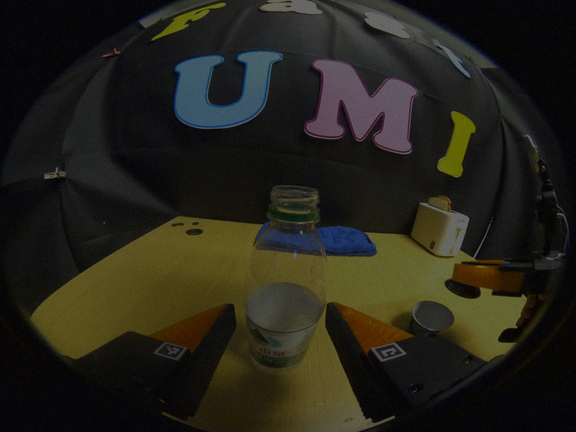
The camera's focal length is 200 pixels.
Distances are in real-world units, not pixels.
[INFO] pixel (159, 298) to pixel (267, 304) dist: 250mm
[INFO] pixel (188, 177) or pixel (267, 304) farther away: pixel (188, 177)
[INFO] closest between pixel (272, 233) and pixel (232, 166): pixel (272, 233)
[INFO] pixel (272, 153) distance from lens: 506mm
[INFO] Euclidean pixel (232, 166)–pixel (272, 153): 123mm
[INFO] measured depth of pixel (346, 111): 444mm
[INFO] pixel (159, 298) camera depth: 238mm
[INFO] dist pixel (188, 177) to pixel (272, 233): 532mm
